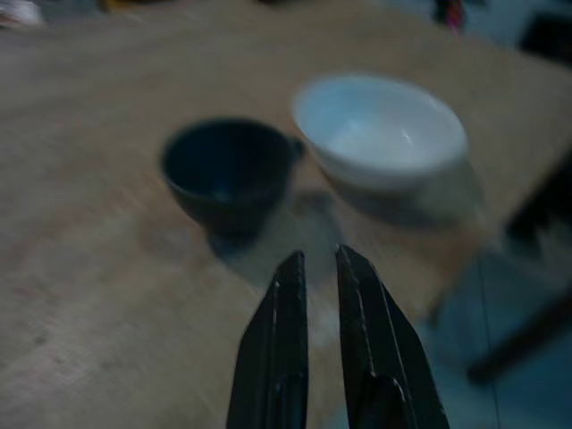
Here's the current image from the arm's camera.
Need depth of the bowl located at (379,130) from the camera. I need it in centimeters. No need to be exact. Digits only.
38

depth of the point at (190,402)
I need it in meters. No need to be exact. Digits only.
0.20

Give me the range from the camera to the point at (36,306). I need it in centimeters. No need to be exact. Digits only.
23

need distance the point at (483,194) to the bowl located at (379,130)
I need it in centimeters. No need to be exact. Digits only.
12

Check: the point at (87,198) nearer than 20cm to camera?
No

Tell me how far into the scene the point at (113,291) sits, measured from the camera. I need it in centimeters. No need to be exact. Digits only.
25

